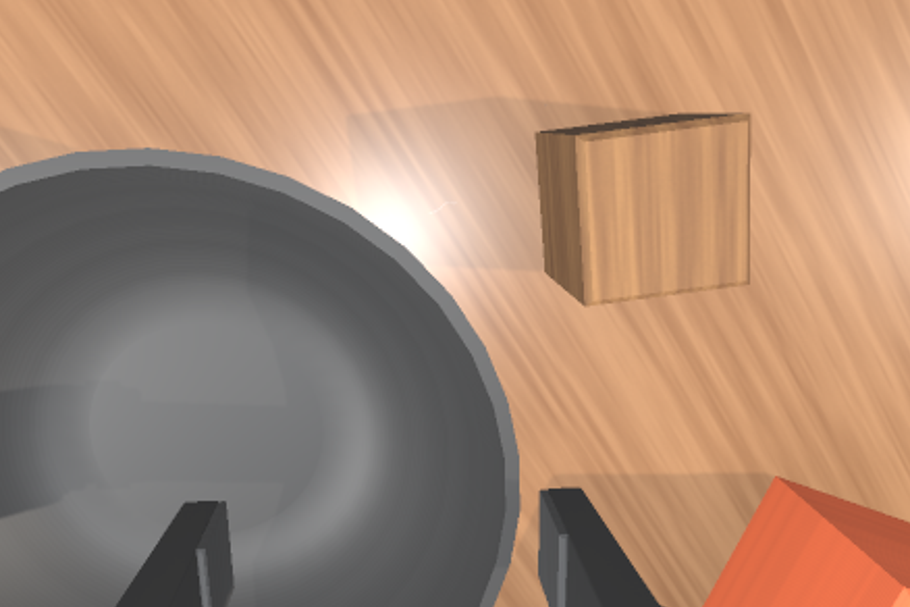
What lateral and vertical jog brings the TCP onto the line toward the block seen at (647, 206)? right by 2.0 inches, then up by 2.6 inches
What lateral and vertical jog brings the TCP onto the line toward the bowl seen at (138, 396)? left by 2.4 inches, then up by 0.7 inches
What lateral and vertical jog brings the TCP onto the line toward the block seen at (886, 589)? right by 4.2 inches, then down by 0.5 inches
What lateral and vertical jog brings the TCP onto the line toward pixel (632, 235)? right by 1.9 inches, then up by 2.4 inches
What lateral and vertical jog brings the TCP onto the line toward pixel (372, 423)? left by 0.1 inches, then up by 0.4 inches
